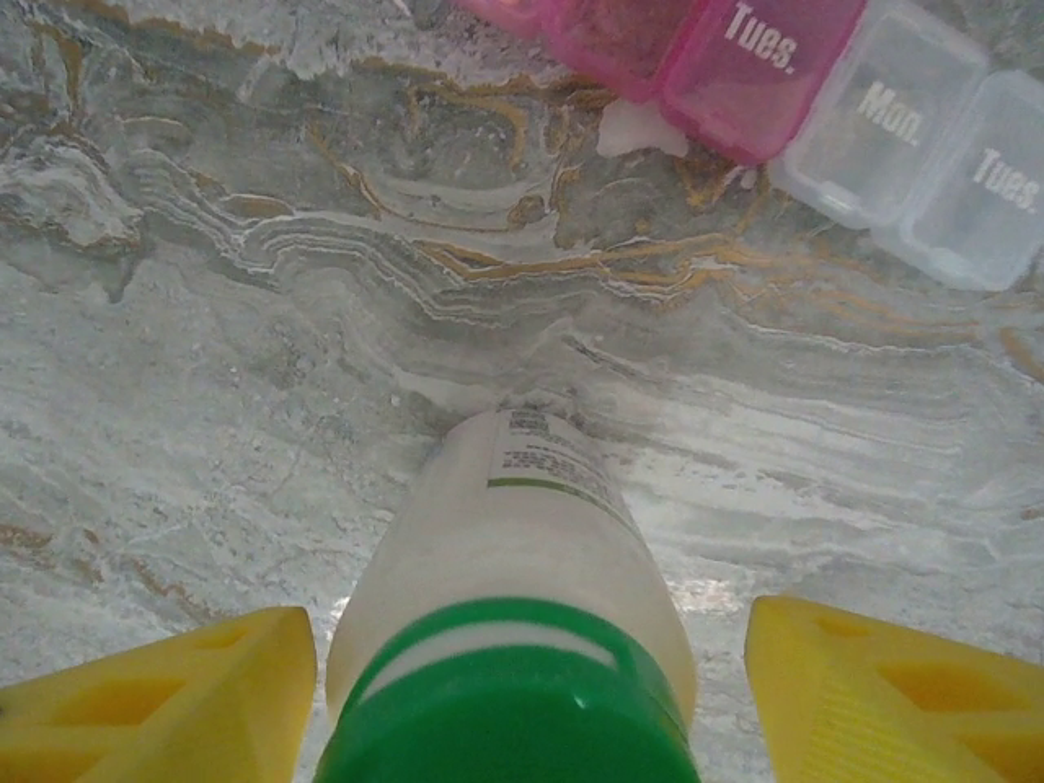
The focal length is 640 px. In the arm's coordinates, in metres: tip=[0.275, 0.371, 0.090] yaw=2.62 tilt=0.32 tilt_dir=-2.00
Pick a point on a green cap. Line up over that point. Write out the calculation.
Green cap: at (506, 726)
Spot straight below the gripper: (537, 495)
Gap right in the picture ~ -0.002 m
Gap up in the picture ~ 0.011 m, ignoring height (the point only appears below the landing spot because of the viewpoint)
Picture right, in the arm's axes = (cos(yaw), sin(yaw)) = (cos(2.62), sin(2.62)) = (-0.867, 0.498)
Picture up, in the arm's axes = (-sin(yaw), cos(yaw)) = (-0.498, -0.867)
Move = gap right * picture right + gap up * picture up = -0.002 * (-0.867, 0.498) + 0.011 * (-0.498, -0.867) = (-0.004, -0.011) m
Target = tip + move = (0.275, 0.371) + (-0.004, -0.011) = (0.271, 0.360) m
Length of the move = sqrt((-0.004)**2 + (-0.011)**2) = 0.012 m
Lined up to begin with (within 0.02 m)? 0.012 < 0.02, so yes
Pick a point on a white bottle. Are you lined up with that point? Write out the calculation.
White bottle: at (514, 522)
Spot straight below the gripper: (537, 495)
Gap right in the picture ~ -0.002 m
Gap up in the picture ~ 0.019 m, ignoring height (the point only appears below the landing spot because of the viewpoint)
Picture right, in the arm's axes = (cos(yaw), sin(yaw)) = (cos(2.62), sin(2.62)) = (-0.867, 0.498)
Picture up, in the arm's axes = (-sin(yaw), cos(yaw)) = (-0.498, -0.867)
Move = gap right * picture right + gap up * picture up = -0.002 * (-0.867, 0.498) + 0.019 * (-0.498, -0.867) = (-0.008, -0.017) m
Target = tip + move = (0.275, 0.371) + (-0.008, -0.017) = (0.267, 0.354) m
Length of the move = sqrt((-0.008)**2 + (-0.017)**2) = 0.019 m
Lined up (within 0.02 m)? 0.019 < 0.02, so yes
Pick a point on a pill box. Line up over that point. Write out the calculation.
Pill box: at (767, 66)
Spot straight below the gripper: (537, 495)
Gap right in the picture ~ 0.048 m
Gap up in the picture ~ 0.095 m
Picture right, in the arm's axes = (cos(yaw), sin(yaw)) = (cos(2.62), sin(2.62)) = (-0.867, 0.498)
Picture up, in the arm's axes = (-sin(yaw), cos(yaw)) = (-0.498, -0.867)
Move = gap right * picture right + gap up * picture up = 0.048 * (-0.867, 0.498) + 0.095 * (-0.498, -0.867) = (-0.089, -0.058) m
Target = tip + move = (0.275, 0.371) + (-0.089, -0.058) = (0.186, 0.313) m
Length of the move = sqrt((-0.089)**2 + (-0.058)**2) = 0.106 m
Lined up to begin with (within 0.02 m)? 0.106 >= 0.02, so no
